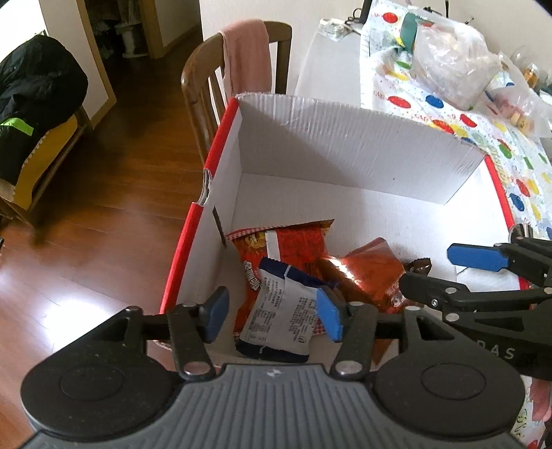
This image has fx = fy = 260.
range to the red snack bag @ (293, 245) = 21.8 centimetres.
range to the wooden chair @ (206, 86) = 47.0 centimetres.
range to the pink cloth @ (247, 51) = 53.7 centimetres.
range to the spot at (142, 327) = 8.0 centimetres.
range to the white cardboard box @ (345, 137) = 23.5 centimetres.
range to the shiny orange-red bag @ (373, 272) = 18.6 centimetres.
